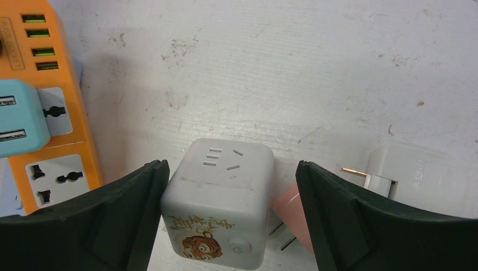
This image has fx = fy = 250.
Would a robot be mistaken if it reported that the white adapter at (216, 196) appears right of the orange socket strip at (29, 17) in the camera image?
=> no
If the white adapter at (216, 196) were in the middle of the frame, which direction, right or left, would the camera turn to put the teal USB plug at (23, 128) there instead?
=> left
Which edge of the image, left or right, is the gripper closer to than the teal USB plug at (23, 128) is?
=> right
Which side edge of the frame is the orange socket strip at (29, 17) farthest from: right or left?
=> right
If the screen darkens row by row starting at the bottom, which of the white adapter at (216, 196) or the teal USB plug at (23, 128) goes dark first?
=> the white adapter
